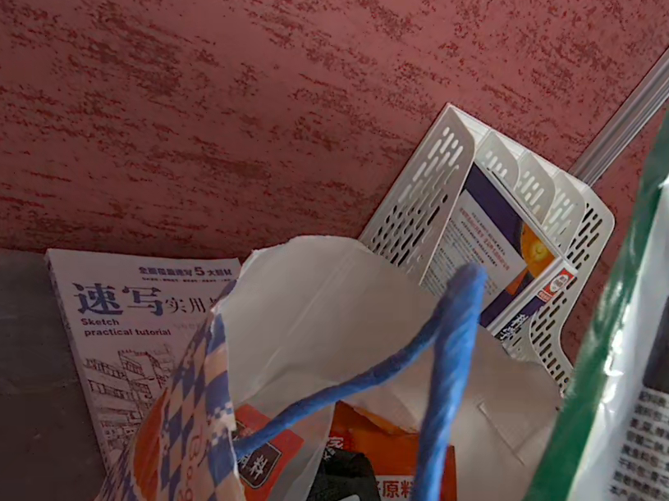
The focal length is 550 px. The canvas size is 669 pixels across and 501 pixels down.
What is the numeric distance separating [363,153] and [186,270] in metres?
0.23

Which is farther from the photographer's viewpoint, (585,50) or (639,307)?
(585,50)

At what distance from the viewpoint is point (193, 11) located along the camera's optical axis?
19.90 inches

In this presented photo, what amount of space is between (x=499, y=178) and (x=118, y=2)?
409mm

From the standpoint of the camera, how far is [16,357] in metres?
0.47

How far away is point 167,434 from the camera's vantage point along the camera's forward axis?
0.736 feet

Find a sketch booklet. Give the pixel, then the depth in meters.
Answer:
[134,325], 0.536 meters

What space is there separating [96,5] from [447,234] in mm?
401

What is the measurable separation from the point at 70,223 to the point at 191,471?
451 millimetres

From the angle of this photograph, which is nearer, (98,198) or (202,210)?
(98,198)

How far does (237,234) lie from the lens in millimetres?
681

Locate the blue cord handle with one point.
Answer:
(432,445)

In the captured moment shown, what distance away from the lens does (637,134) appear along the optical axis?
80.6cm

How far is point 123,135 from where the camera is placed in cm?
55.1

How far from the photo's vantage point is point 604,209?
0.80 metres

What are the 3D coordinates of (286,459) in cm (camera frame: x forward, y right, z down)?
(30.7, -2.6, 11.1)

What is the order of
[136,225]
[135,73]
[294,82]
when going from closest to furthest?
[135,73]
[294,82]
[136,225]

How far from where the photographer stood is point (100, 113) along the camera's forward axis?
1.740 feet

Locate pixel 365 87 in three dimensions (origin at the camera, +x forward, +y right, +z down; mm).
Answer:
(615, 38, -157)
